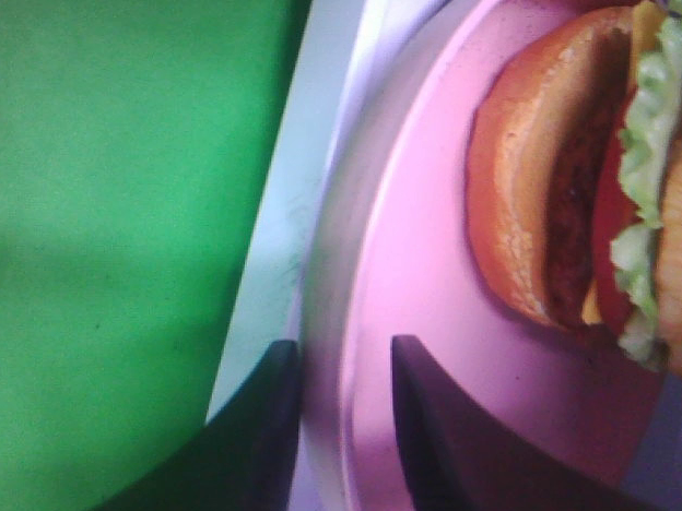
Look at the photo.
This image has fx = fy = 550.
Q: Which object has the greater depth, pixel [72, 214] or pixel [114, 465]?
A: pixel [114, 465]
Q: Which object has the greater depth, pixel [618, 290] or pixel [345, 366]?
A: pixel [618, 290]
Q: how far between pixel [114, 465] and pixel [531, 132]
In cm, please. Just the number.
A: 15.9
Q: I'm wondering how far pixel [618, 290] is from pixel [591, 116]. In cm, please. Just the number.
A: 5.3
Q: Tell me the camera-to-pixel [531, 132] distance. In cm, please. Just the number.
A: 15.7
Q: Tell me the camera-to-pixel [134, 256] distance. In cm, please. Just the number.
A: 16.1
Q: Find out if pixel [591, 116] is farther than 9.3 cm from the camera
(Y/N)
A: Y
